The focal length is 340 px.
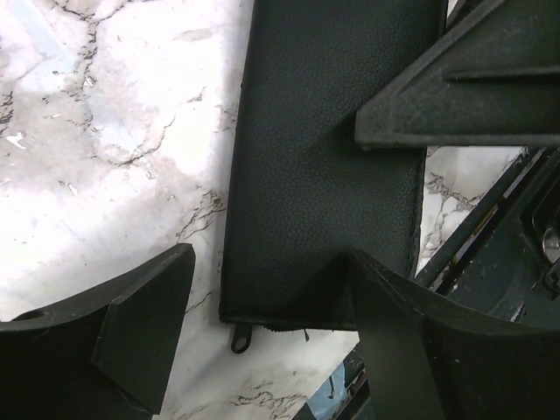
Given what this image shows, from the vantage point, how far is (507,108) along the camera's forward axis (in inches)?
4.60

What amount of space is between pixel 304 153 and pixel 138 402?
0.356 ft

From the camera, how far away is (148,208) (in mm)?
147

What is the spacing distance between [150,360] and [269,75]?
12.0 cm

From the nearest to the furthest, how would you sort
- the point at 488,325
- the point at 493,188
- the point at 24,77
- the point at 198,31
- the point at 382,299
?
the point at 488,325
the point at 382,299
the point at 24,77
the point at 198,31
the point at 493,188

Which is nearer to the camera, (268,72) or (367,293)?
(367,293)

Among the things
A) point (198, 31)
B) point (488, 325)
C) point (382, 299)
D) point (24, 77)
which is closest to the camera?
point (488, 325)

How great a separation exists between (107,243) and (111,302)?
6.4 cm

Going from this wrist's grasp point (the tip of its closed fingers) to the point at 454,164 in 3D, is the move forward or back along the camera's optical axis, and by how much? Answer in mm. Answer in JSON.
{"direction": "forward", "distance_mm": 96}

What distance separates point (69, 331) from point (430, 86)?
12.7cm

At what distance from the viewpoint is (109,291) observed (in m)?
0.091

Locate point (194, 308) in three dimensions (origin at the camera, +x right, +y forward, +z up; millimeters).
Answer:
(-39, 154, -42)

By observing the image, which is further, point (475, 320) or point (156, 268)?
point (156, 268)

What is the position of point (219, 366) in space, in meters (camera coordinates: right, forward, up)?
(-0.029, 0.157, -0.070)

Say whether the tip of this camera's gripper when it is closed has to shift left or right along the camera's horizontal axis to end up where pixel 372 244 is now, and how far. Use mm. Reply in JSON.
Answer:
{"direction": "right", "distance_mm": 47}

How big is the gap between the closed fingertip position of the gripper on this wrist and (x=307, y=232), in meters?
0.021

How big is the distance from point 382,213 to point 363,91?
5.6 centimetres

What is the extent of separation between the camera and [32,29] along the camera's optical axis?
0.429ft

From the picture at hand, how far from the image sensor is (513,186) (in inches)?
11.19

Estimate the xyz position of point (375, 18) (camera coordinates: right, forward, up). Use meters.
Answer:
(0.042, 0.153, 0.088)

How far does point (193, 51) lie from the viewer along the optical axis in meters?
0.160

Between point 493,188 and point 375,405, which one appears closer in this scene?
point 375,405

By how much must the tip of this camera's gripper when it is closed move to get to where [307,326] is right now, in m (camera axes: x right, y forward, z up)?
(0.018, 0.002, -0.031)

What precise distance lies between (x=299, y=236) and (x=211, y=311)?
0.054m

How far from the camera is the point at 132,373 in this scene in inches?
3.48

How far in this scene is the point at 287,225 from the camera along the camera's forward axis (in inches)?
5.87

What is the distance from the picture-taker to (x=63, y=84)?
134 mm
